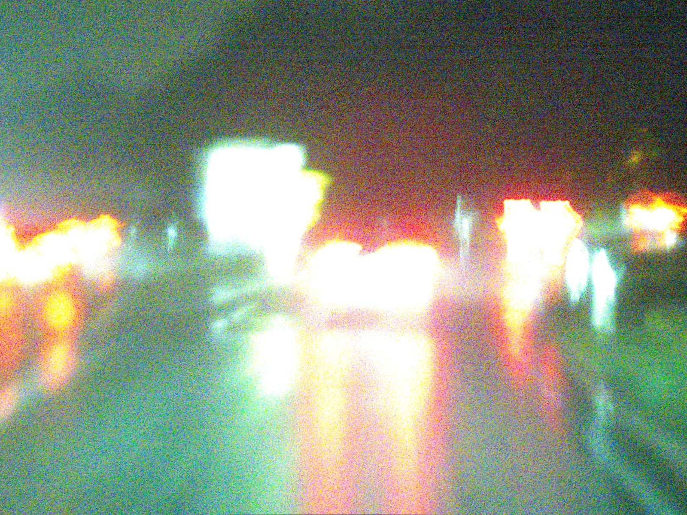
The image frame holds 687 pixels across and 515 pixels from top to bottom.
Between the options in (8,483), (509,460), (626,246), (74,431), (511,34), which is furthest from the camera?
(511,34)

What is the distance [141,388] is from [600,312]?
437 inches

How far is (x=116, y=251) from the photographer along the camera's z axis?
58566mm

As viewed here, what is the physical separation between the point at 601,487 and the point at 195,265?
33.9 metres

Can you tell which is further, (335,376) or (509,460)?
(335,376)

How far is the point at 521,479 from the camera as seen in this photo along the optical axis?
8.60 metres

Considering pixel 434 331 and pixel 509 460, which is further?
pixel 434 331

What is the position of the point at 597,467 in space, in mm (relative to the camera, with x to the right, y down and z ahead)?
(1587, 1299, 9205)

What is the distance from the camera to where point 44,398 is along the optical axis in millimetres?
12358

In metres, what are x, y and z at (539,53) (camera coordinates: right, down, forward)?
(9.14, -9.44, 68.58)

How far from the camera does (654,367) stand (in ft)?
47.4

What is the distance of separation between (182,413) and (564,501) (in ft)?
12.6

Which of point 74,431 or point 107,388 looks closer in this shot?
point 74,431

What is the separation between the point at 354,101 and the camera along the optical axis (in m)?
42.0

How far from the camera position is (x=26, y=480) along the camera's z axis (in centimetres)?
844

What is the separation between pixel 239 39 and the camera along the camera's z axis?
41.6 metres

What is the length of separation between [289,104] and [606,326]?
23638 mm

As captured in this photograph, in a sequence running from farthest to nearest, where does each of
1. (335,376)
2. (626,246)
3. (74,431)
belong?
(335,376) > (626,246) > (74,431)

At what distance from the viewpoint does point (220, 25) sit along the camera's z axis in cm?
4168

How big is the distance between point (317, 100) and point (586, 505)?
113 ft

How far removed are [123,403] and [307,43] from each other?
101 ft

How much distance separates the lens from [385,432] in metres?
10.6

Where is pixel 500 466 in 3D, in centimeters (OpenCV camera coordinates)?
(97, 129, 916)
